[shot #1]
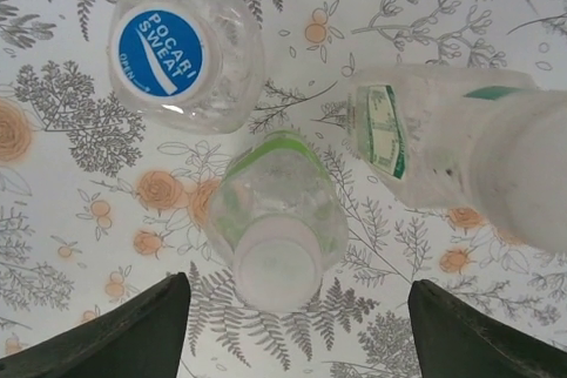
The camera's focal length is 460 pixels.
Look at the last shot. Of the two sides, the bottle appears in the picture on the left.
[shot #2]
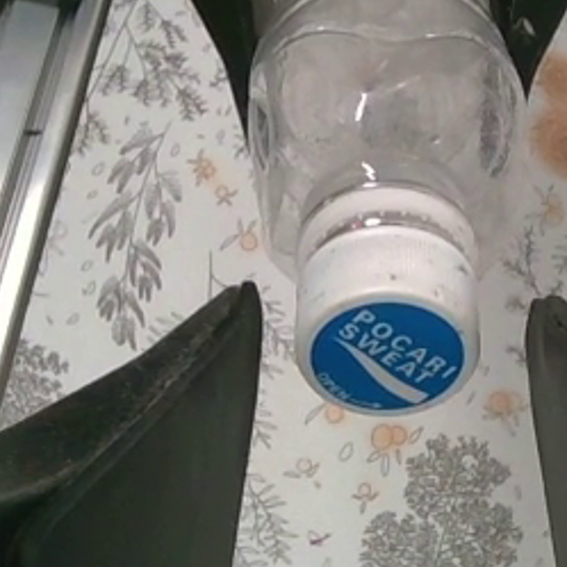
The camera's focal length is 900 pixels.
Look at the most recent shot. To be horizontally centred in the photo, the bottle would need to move left.
